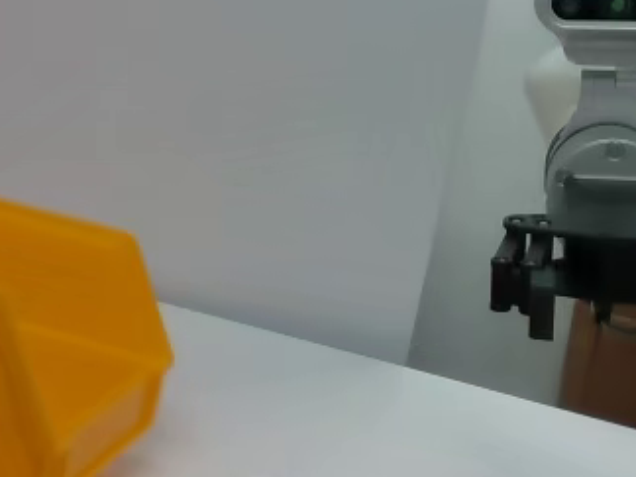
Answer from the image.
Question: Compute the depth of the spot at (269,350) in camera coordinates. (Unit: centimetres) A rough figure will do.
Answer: 86cm

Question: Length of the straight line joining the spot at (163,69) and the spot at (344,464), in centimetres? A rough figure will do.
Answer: 36cm

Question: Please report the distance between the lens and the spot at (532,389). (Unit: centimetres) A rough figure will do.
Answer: 295cm

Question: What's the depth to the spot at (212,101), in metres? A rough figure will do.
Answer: 0.91m

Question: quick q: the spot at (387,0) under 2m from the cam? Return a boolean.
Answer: true

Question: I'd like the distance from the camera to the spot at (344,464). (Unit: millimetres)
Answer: 697mm

